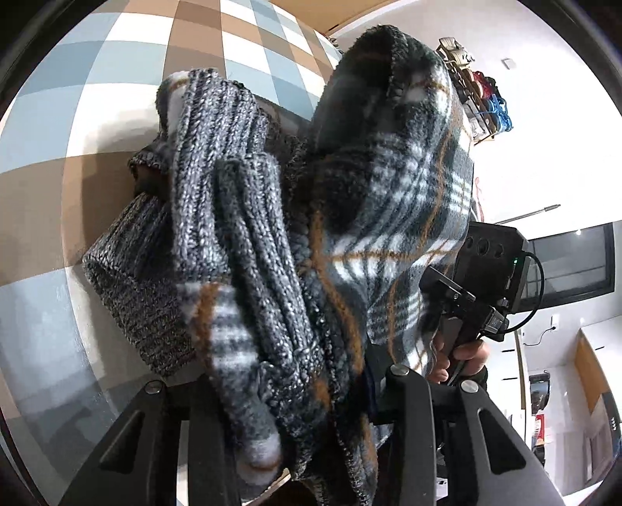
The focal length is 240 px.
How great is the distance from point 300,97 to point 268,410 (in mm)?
430

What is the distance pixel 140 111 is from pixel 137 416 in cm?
22.6

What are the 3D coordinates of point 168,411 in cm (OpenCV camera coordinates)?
(-4.9, 5.0, 5.9)

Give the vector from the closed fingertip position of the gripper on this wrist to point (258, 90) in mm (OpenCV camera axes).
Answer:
(-73, -277, 129)

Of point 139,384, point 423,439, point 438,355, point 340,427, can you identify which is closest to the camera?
point 423,439

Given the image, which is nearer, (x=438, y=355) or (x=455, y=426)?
(x=455, y=426)

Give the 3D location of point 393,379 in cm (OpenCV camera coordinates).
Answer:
(2.9, 4.1, 7.4)

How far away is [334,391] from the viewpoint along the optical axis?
0.260ft

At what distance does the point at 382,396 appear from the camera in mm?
71

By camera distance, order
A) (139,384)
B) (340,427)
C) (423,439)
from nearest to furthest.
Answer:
(423,439) < (340,427) < (139,384)

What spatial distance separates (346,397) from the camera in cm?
7.9

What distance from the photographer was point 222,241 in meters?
0.073

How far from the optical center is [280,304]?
76mm

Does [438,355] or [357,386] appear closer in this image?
[357,386]

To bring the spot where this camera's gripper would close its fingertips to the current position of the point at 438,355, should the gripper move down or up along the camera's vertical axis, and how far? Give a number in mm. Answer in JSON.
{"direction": "down", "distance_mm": 55}

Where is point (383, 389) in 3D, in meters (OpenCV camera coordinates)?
(0.026, 0.045, 0.075)

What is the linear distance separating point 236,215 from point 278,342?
0.140 ft

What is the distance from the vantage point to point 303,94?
0.346 m

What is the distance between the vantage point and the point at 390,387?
75mm

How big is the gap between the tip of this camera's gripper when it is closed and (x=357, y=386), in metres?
0.053

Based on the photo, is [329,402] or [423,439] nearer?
[423,439]

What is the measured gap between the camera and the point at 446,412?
62mm

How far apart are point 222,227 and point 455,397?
3.95 inches

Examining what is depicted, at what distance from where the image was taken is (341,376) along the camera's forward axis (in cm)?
8.1

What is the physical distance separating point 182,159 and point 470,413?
12.5cm

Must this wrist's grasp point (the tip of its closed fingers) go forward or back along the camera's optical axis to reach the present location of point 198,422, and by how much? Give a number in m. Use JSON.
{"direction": "back", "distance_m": 0.076}

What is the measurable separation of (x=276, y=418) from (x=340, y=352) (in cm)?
3.3
